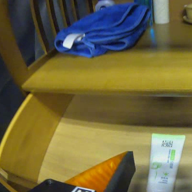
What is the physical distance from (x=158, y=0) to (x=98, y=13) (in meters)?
0.181

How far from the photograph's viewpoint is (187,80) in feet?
0.531

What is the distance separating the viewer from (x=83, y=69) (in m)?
0.261

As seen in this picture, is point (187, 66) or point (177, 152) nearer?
point (187, 66)

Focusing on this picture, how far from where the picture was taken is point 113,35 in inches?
10.03

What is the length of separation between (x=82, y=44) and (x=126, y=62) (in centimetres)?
10.1

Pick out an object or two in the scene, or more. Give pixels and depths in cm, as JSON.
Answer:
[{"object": "table", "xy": [174, 70], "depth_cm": 18.4}]

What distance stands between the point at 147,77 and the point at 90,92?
0.258 ft

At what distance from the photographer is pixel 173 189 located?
0.568 feet

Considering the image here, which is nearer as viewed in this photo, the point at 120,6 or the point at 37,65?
the point at 120,6

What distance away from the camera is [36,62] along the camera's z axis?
32.6 centimetres

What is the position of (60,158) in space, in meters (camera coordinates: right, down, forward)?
(-0.085, 0.137, 0.292)

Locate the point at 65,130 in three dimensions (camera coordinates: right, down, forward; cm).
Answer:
(-7.5, 8.4, 34.8)

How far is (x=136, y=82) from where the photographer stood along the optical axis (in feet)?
0.624

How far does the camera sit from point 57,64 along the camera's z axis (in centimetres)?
31.8

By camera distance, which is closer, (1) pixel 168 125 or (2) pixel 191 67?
(2) pixel 191 67

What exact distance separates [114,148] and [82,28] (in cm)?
26.5

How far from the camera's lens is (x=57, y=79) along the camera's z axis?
0.267m
